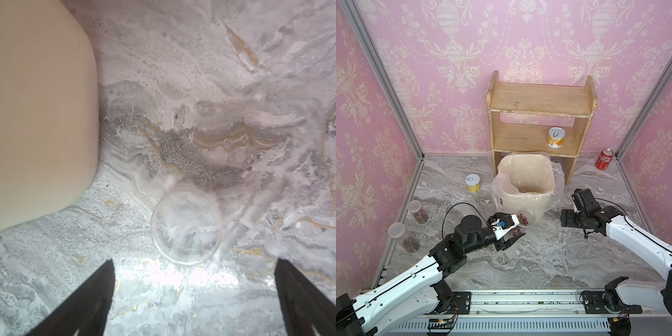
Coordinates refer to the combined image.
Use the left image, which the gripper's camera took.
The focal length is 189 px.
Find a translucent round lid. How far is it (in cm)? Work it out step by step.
Location: (187, 227)
Edge pixels: (162, 254), (212, 197)
Apparent size = √((212 − 162)² + (254 − 197)²) = 76 px
Actual size ≈ 7.2 cm
Distance from the camera = focal length × actual size / apparent size = 189 × 7.2 / 76 = 17.9 cm
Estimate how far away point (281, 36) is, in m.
0.177
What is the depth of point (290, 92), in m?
0.175
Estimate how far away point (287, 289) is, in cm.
8.4
